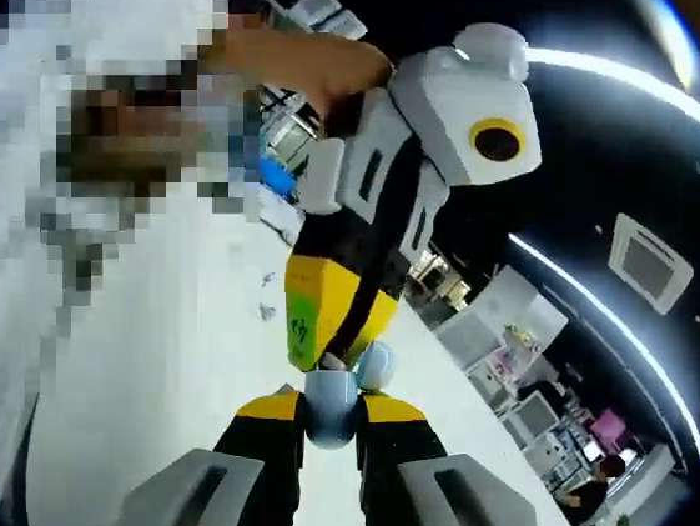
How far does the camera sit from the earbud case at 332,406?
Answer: 3.6 inches
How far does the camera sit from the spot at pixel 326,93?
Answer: 4.5 inches
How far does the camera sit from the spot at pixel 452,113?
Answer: 3.8 inches
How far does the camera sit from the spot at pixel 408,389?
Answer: 18.1 inches
